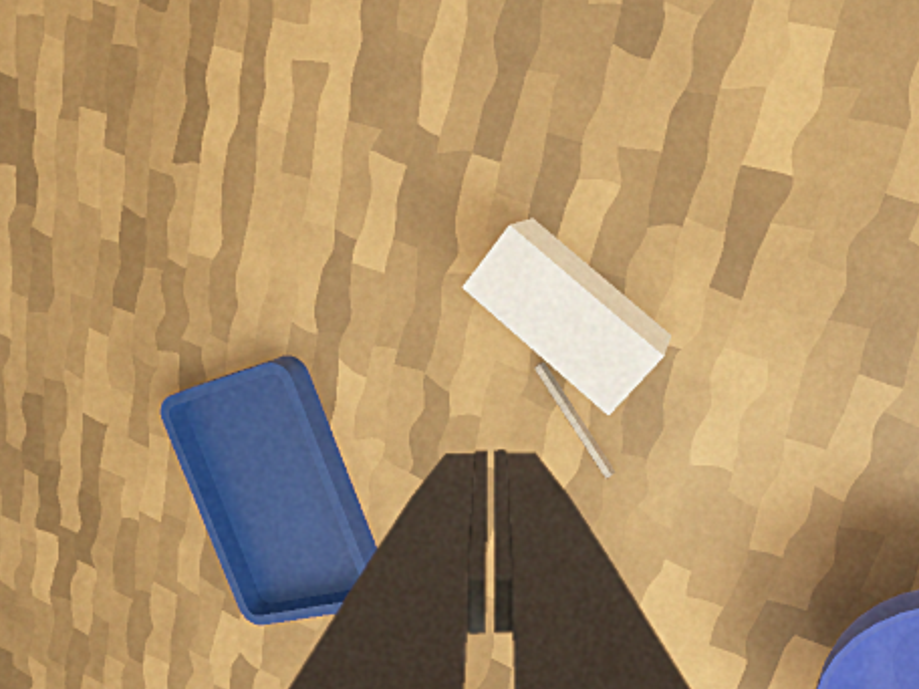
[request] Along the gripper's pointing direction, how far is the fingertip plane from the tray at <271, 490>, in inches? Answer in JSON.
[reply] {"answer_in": 11.5}
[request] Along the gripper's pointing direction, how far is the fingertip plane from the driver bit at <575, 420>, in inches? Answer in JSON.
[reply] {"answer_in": 8.6}
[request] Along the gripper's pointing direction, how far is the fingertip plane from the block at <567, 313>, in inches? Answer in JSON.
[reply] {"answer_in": 7.4}
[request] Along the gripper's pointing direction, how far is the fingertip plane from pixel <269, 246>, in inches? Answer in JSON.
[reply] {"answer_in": 11.5}
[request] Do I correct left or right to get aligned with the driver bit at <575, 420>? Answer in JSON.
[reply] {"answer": "right"}
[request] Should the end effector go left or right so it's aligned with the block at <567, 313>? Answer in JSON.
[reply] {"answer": "right"}
